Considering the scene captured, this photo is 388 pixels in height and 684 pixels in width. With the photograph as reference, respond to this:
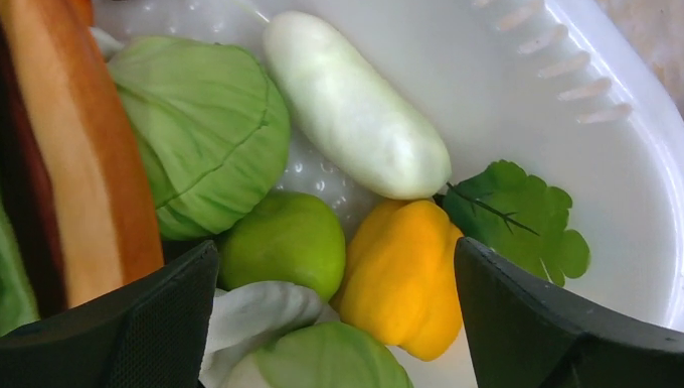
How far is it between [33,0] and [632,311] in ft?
0.811

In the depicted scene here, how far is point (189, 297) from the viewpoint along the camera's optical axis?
118 millimetres

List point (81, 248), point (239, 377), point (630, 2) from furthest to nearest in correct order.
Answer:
1. point (630, 2)
2. point (239, 377)
3. point (81, 248)

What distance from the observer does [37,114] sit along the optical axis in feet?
0.469

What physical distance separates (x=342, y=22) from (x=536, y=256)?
0.514 ft

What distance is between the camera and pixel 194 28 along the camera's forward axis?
253 mm

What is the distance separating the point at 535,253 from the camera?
0.690 ft

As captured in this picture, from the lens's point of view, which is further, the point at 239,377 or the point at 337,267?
the point at 337,267

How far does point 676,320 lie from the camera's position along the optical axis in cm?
15.9

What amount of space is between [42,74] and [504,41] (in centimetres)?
16.1

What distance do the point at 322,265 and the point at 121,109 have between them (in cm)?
11.4

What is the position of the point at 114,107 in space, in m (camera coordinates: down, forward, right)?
(-0.032, 0.159, -0.084)

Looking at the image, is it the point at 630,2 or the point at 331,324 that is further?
the point at 630,2

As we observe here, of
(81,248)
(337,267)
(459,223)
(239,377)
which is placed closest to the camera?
(81,248)

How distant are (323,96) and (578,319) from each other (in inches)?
6.48

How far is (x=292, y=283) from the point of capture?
197 millimetres

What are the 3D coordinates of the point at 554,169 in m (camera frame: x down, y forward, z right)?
(-0.011, 0.194, 0.095)

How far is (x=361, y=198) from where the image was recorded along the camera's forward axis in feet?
0.907

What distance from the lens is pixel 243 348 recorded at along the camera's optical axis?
18.4 centimetres

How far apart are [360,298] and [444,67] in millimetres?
121

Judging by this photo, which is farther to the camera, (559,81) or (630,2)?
(630,2)

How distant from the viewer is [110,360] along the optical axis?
0.077m

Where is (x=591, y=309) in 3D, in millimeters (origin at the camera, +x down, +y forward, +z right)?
(23, 87, 50)
